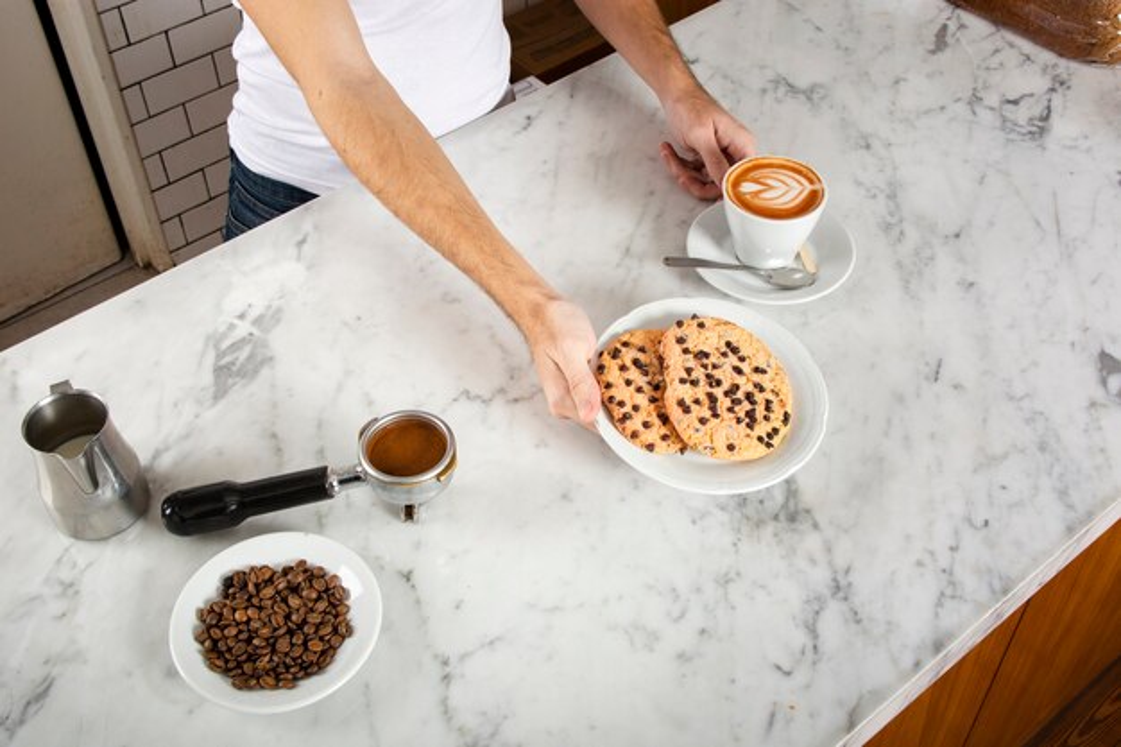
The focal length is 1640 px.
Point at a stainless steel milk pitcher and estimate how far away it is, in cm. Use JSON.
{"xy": [85, 464], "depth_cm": 116.7}
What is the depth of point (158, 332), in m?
1.36
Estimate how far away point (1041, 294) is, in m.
1.41
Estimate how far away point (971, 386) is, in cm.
133.8
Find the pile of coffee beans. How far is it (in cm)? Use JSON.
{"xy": [274, 626], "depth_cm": 113.9}
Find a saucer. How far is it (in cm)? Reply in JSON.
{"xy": [276, 558], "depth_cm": 118.4}
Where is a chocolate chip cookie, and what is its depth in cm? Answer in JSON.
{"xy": [724, 389], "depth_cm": 125.9}
